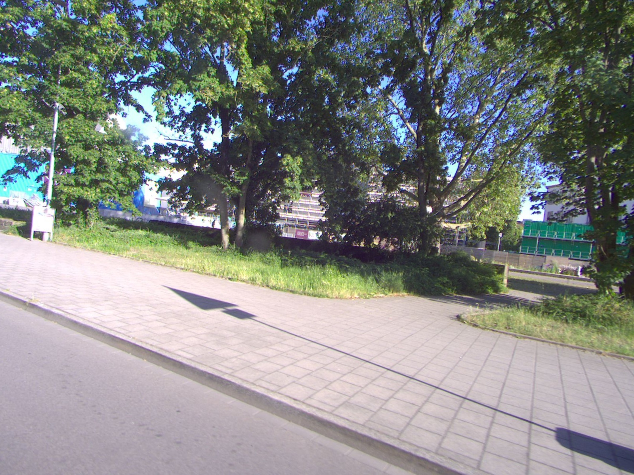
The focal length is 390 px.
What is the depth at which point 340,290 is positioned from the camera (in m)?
9.90

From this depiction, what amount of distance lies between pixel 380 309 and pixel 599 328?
481 cm

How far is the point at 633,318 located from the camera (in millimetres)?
8886

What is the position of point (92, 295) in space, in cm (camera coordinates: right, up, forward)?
(-393, -97, 671)

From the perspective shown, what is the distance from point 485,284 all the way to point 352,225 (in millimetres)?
6277

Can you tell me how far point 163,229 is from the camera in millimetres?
22621

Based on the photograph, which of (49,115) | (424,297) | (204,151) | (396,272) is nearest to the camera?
(424,297)

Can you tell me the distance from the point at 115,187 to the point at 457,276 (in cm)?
1395

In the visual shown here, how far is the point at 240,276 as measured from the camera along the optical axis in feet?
35.2

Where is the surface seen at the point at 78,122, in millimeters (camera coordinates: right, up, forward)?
(-8704, 4043, 14104)

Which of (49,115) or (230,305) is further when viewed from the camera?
(49,115)

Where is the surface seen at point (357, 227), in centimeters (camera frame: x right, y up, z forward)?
(185, 44, 1792)

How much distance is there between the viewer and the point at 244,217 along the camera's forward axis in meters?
16.8

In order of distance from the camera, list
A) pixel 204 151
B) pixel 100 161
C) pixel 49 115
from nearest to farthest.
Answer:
pixel 100 161, pixel 49 115, pixel 204 151

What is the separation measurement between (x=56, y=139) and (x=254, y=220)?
29.4ft

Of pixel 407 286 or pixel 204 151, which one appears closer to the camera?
pixel 407 286

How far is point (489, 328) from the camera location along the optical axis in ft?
25.5

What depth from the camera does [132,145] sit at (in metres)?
15.0

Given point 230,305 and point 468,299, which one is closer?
point 230,305

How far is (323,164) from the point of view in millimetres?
14458

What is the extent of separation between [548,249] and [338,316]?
2798 inches

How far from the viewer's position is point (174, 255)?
14307mm

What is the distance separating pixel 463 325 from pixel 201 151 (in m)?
17.2
